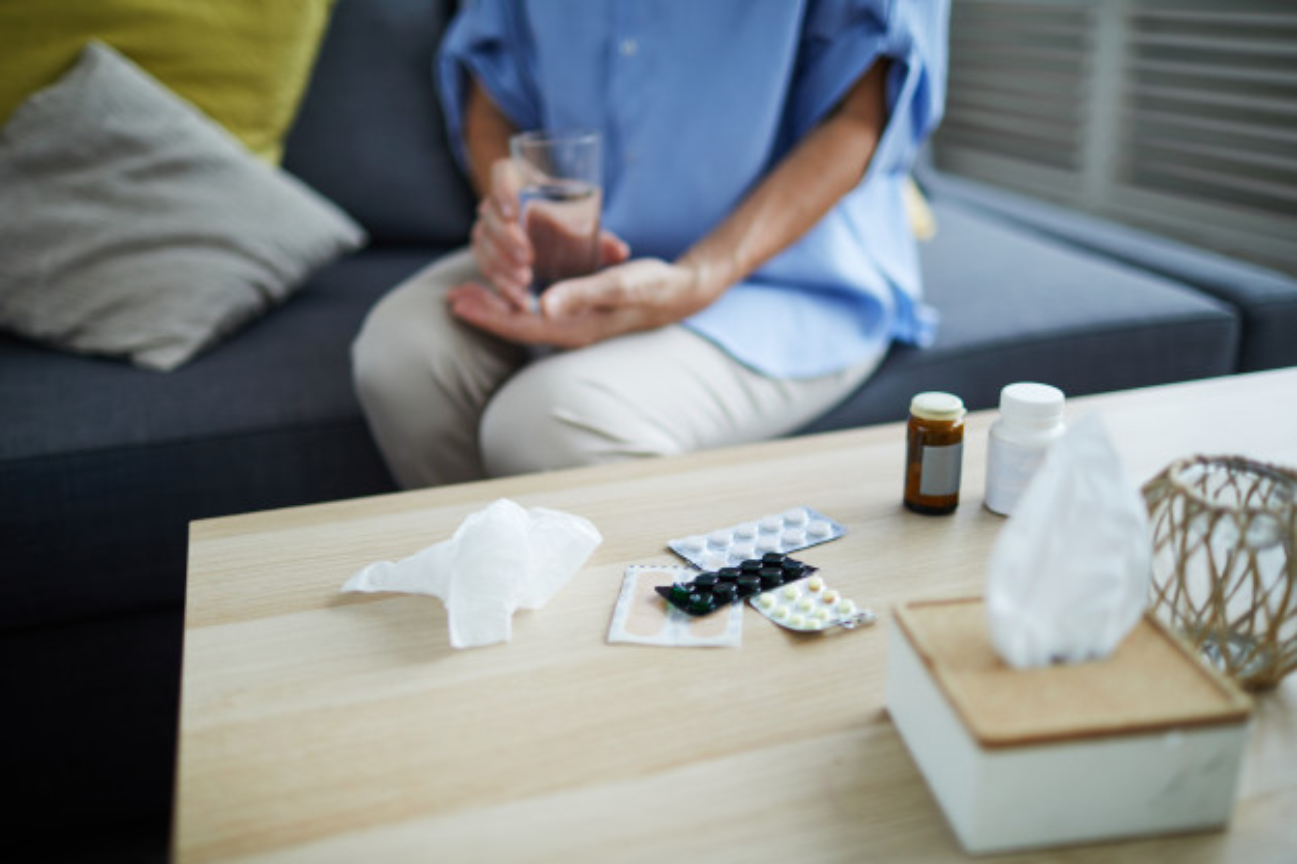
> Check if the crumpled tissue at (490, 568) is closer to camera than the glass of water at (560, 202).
Yes.
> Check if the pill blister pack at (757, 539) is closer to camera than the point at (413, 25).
Yes.
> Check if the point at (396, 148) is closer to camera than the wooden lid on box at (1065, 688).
No.
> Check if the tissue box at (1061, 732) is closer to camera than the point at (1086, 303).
Yes.
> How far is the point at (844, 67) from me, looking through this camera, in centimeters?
Approximately 151.5 centimeters.
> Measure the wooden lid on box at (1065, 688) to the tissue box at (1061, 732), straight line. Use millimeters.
Approximately 33 millimeters.
